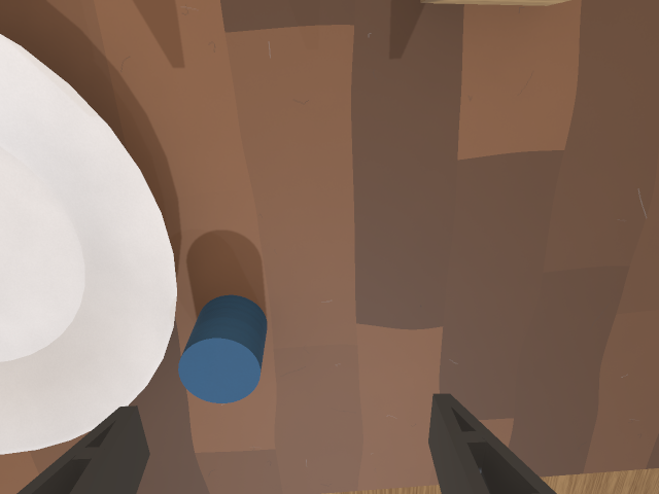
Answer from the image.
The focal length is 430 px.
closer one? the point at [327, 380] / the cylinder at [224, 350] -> cylinder at [224, 350]
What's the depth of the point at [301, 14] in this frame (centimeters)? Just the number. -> 16.4
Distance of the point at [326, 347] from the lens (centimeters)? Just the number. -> 22.3
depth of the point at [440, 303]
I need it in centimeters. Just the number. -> 21.6
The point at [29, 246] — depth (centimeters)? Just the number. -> 19.0
